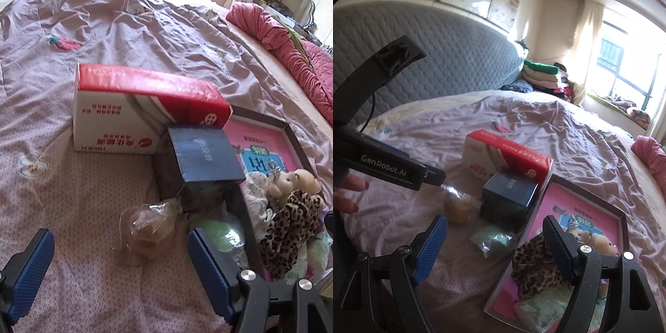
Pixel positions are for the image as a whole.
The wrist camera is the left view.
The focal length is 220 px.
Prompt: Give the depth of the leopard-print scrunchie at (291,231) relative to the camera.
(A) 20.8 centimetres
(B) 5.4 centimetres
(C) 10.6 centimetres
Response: (A) 20.8 centimetres

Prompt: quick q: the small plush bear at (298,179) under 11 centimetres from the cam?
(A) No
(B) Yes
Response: (A) No

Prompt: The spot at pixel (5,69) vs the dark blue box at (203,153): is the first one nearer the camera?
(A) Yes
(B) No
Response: (B) No

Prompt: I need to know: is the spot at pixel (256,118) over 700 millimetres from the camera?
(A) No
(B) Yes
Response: (A) No

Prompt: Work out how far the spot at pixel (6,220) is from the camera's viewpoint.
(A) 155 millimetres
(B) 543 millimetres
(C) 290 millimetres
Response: (A) 155 millimetres

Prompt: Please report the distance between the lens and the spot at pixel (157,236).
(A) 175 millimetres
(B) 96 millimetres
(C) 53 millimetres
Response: (A) 175 millimetres

